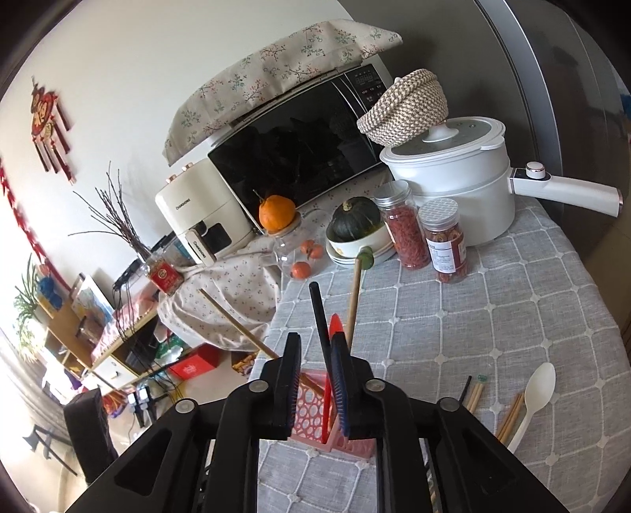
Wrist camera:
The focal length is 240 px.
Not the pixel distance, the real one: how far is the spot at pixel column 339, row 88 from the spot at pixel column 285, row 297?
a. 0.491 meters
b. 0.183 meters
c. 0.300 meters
a.
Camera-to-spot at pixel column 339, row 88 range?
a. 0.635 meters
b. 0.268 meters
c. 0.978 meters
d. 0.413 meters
d.
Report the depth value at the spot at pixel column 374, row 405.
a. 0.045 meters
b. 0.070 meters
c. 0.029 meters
b.
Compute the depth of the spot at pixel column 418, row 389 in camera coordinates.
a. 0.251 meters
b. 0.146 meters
a.
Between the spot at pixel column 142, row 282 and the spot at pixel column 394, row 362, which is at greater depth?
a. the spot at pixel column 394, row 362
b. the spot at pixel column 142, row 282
b.
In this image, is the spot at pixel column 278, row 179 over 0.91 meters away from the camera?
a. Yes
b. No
b.
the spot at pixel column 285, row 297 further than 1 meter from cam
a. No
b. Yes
a.
